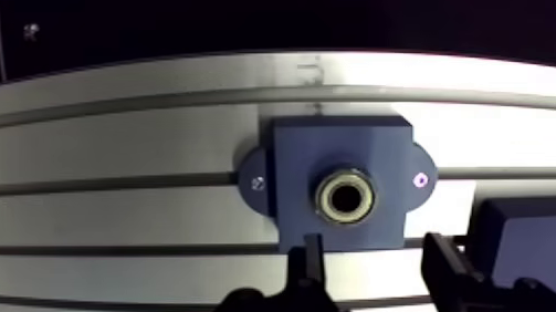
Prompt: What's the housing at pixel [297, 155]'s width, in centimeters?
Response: about 7.8 cm

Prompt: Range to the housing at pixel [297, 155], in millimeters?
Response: about 224 mm

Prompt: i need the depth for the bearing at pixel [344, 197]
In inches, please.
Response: about 9.1 in

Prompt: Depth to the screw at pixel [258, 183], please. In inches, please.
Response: about 9.6 in

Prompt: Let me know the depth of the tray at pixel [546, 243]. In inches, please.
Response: about 10.9 in

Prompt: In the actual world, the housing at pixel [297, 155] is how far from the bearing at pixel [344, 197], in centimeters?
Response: about 3.4 cm

